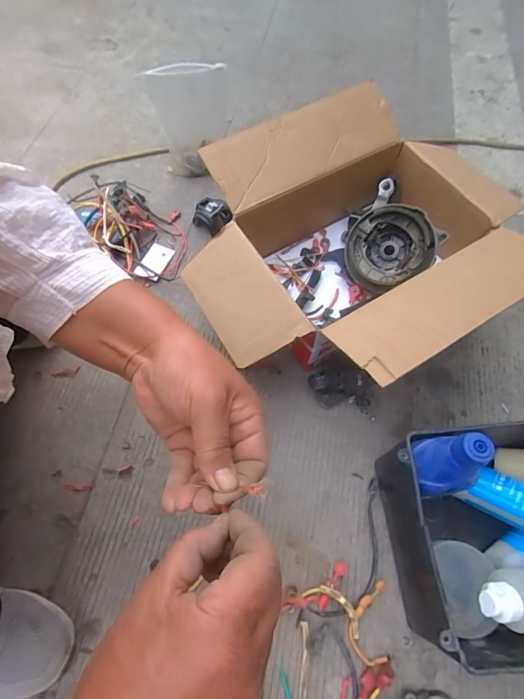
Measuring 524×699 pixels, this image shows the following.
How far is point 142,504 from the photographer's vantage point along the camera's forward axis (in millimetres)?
467

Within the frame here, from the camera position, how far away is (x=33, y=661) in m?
0.372

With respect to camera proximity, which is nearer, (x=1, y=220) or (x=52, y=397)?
(x=1, y=220)

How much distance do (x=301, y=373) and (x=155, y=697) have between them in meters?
0.418

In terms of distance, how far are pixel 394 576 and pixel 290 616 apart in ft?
0.423

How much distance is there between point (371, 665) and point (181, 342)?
40.8cm

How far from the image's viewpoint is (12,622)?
37.8 cm

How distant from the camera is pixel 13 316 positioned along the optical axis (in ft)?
0.861

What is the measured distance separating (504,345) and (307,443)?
0.348 meters

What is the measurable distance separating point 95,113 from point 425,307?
855 millimetres

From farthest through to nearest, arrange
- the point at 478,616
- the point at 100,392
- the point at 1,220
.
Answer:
the point at 100,392, the point at 478,616, the point at 1,220

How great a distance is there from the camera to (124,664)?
6.32 inches

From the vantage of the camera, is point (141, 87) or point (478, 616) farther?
point (141, 87)

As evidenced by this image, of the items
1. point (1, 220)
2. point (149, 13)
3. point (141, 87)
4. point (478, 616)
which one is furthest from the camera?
point (149, 13)

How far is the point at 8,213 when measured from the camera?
0.776 ft

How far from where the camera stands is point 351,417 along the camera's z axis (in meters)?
0.518

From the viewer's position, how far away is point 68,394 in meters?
0.530

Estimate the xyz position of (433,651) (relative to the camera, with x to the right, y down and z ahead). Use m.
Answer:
(0.187, 0.329, 0.403)

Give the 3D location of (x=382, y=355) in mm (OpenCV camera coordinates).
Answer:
(128, 6, 394)

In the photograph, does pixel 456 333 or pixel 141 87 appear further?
pixel 141 87

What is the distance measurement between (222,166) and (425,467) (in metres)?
0.448

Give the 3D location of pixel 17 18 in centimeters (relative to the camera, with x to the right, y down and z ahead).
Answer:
(-70.9, -96.2, 107.6)

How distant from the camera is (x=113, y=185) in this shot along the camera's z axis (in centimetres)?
67.1
